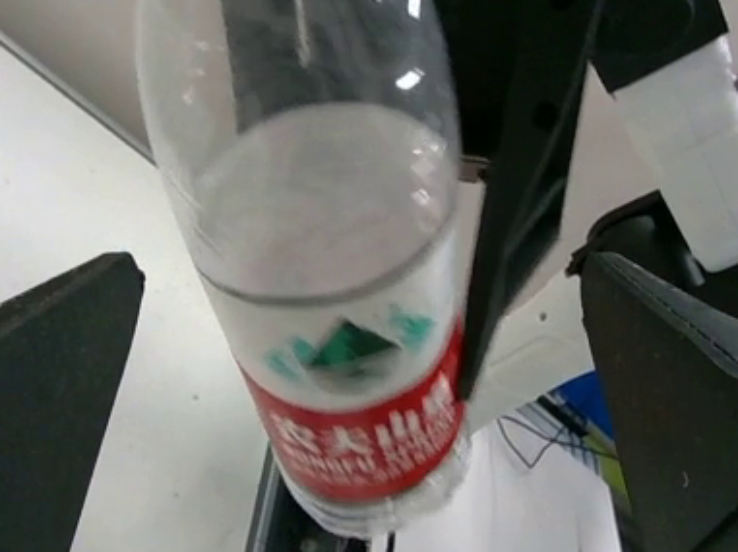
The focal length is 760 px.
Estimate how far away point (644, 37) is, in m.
0.293
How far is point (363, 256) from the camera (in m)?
0.146
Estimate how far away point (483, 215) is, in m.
0.208
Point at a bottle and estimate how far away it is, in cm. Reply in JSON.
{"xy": [299, 99], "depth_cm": 13.3}
